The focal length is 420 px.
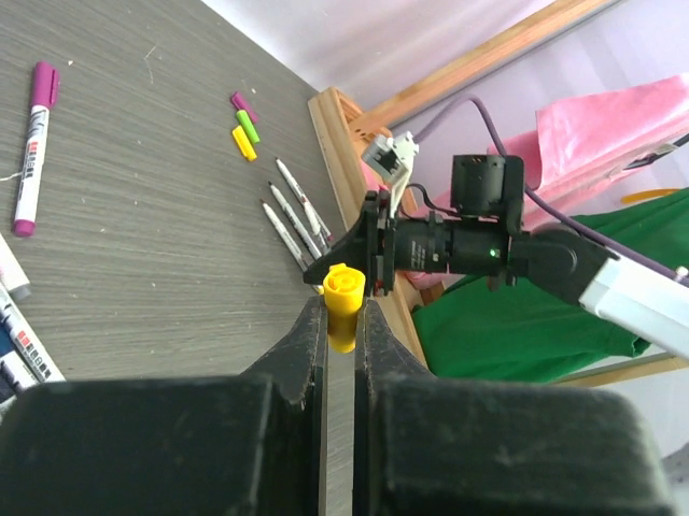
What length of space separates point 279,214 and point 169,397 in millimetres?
487

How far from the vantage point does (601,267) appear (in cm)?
35.8

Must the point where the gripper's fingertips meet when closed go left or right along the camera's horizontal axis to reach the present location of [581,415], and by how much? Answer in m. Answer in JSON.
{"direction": "right", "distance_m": 0.021}

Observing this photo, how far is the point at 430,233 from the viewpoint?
0.413m

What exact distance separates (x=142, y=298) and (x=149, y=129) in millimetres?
165

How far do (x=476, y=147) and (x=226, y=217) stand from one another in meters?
0.615

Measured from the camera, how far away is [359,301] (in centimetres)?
12.9

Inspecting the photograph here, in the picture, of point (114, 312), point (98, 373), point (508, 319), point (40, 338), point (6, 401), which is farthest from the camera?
point (508, 319)

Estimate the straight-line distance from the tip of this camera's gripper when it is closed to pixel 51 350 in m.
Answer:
0.204

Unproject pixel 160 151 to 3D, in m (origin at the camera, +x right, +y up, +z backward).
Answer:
(-0.169, 0.100, -0.385)

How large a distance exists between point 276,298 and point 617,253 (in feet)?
1.061

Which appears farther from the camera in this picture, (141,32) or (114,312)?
(141,32)

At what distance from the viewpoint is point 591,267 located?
1.181 feet

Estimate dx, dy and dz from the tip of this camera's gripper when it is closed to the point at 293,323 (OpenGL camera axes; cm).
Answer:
(-5.4, -5.2, -30.8)

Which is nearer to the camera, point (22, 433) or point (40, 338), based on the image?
point (22, 433)

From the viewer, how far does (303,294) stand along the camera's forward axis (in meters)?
0.492

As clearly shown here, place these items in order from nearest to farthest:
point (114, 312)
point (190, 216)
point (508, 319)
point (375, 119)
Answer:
point (114, 312), point (190, 216), point (508, 319), point (375, 119)

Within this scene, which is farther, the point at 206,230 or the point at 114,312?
the point at 206,230

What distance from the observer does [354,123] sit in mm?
763

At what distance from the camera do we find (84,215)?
29.9 cm

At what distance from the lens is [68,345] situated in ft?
0.850

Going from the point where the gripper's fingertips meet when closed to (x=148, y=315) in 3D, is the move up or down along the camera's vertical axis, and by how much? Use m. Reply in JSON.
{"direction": "down", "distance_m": 0.025}

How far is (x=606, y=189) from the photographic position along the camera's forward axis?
722 mm

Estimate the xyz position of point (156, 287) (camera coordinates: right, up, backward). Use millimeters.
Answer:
(-147, -22, -329)

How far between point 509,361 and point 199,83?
1.635ft

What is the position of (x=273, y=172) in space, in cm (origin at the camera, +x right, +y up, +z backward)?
(-9.0, 11.1, -53.5)

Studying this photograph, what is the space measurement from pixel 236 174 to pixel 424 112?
586 mm
